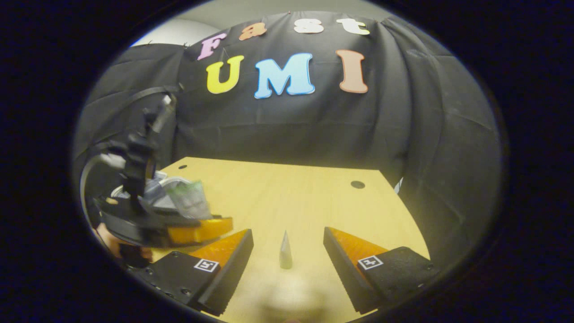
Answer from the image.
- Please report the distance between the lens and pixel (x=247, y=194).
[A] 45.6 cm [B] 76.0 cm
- [A]
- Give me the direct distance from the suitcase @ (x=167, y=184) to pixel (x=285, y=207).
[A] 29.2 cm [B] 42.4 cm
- [B]
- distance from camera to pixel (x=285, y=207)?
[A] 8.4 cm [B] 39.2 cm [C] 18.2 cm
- [B]
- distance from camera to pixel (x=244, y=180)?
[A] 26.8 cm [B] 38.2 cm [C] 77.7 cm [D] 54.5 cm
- [D]
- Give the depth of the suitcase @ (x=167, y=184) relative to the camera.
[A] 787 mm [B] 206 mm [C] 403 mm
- [C]
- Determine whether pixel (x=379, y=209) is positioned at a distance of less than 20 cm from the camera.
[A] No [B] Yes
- [A]
